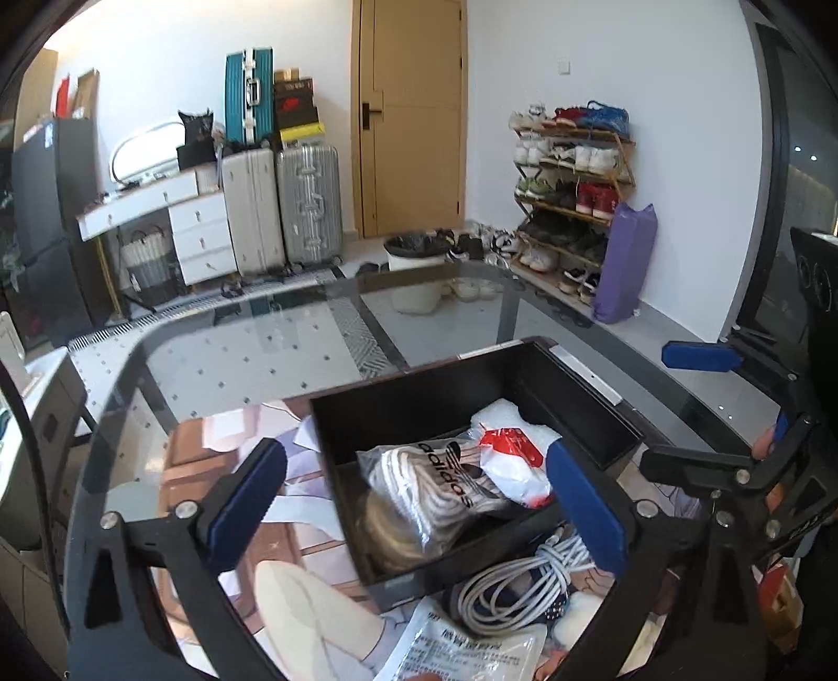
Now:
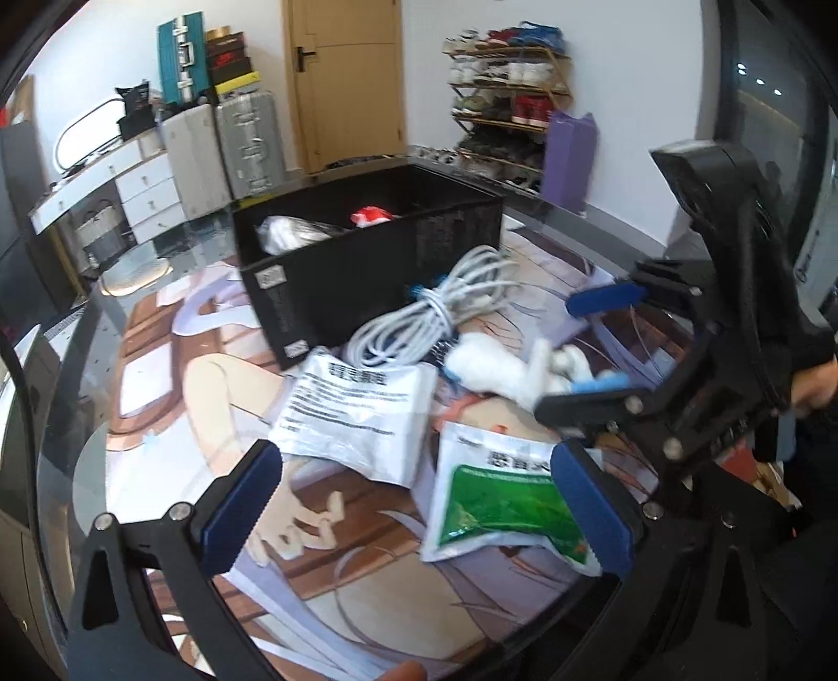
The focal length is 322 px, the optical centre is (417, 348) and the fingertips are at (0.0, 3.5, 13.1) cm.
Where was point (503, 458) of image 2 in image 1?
out of view
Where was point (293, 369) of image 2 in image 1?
[394, 613]
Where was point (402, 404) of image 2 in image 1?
[514, 667]
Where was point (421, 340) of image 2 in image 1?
[539, 602]
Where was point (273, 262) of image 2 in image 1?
[405, 571]
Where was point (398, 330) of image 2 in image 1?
[514, 583]
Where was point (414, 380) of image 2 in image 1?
[527, 645]
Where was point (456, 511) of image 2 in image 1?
out of view
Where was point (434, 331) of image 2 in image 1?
[552, 594]
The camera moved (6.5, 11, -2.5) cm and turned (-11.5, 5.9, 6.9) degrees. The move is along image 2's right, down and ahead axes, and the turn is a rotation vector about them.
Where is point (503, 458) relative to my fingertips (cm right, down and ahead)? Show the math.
Same point in image 1: out of view, so can't triangulate
Estimated depth ≈ 14.1 cm
Right of the camera ≈ 4.0 cm
Down from the camera ≈ 5.1 cm
Offset = (right, down, depth) - fingertips = (4.0, 5.1, 14.1) - (0.0, 3.5, 13.1) = (4.0, 1.6, 1.0) cm
Is that point where the fingertips would close? no
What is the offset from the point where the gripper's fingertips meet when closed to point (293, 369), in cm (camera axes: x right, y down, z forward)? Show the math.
Same point in image 1: (394, 613)
Lens distortion: too large to triangulate
Estimated depth ≈ 19.1 cm
Right of the camera ≈ -7.8 cm
Down from the camera ≈ 1.3 cm
Offset = (right, down, depth) - fingertips = (-7.8, 1.3, 19.1) - (0.0, 3.5, 13.1) = (-7.8, -2.2, 6.0) cm
Is that point where the fingertips would close? no
